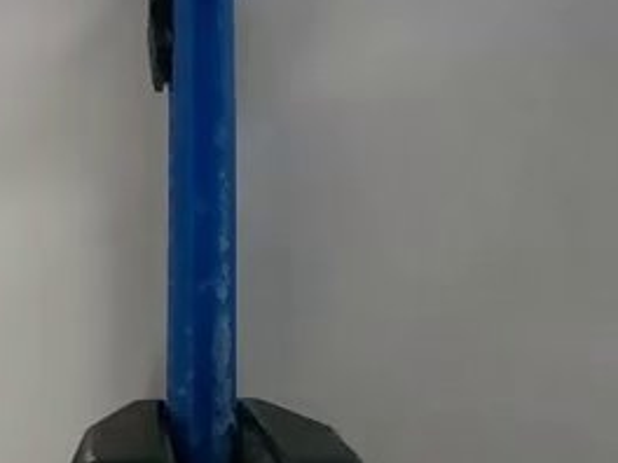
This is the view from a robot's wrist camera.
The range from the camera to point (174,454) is 3.3 in.
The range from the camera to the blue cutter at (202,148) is 3.5 in.
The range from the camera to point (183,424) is 3.3 in.
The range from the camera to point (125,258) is 4.1 in.
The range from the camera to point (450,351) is 4.2 in.
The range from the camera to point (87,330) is 4.1 in.
